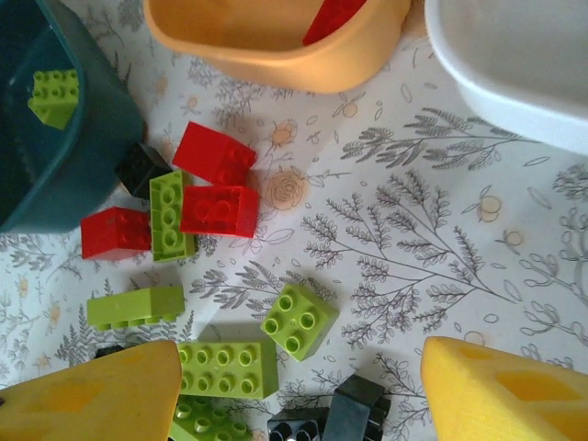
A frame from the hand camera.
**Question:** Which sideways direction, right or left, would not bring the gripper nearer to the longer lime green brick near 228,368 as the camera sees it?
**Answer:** Right

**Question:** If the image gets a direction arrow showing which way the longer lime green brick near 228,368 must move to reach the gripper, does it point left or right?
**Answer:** Right

